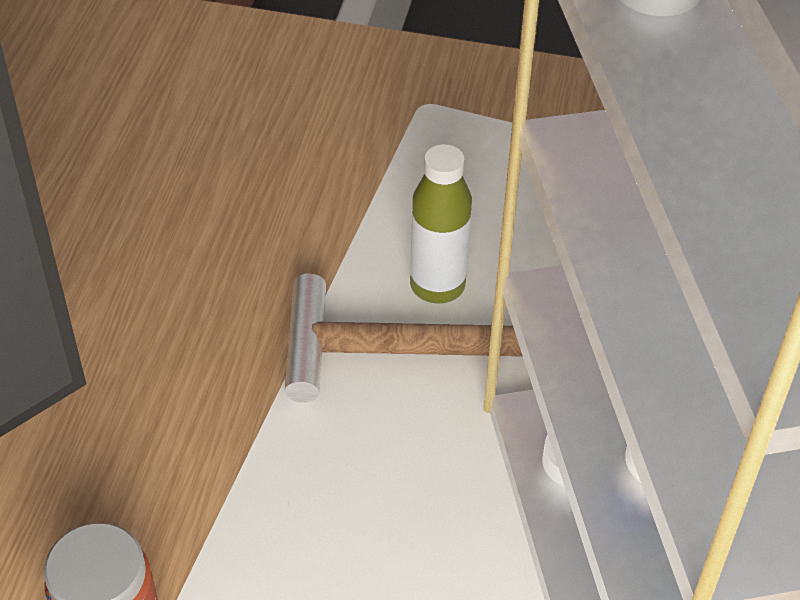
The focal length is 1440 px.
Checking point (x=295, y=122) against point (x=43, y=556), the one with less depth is point (x=43, y=556).
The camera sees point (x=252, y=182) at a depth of 127.6 centimeters.
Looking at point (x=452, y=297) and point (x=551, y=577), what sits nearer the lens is point (x=551, y=577).
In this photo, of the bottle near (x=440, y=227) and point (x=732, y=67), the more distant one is the bottle near (x=440, y=227).
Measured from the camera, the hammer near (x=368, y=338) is 113.4 centimeters away.
